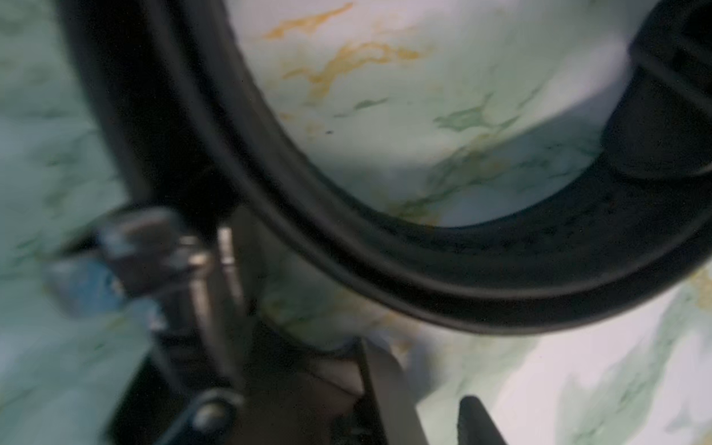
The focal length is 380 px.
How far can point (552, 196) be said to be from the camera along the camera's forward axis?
0.321 ft

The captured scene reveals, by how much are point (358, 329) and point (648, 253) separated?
0.065 metres

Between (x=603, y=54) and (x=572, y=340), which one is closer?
(x=603, y=54)

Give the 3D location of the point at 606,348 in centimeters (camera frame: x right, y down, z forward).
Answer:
(7.9, 3.7, 11.6)

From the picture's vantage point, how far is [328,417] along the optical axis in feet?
0.248

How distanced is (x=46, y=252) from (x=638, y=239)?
118mm

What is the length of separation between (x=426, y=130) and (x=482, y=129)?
0.014 metres

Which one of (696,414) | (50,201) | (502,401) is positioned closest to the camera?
(50,201)

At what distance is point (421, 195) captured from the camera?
0.090m

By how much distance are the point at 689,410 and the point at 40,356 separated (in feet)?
0.637

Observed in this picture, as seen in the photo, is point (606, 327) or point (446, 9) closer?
point (446, 9)

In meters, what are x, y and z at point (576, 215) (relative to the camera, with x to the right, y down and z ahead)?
(0.054, -0.002, 0.090)

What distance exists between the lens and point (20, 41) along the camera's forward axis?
0.069 metres

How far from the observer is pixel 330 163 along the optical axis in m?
0.084

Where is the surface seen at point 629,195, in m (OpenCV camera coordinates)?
(0.065, -0.006, 0.086)

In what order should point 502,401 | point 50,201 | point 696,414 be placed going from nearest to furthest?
point 50,201 < point 502,401 < point 696,414

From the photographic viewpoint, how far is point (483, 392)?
11.0cm

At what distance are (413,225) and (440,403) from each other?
50 mm

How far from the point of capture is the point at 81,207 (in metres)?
0.077

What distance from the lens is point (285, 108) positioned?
0.079 metres

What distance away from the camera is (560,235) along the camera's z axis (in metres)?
0.087

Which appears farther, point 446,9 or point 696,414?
point 696,414

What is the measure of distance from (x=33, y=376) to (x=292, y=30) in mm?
82
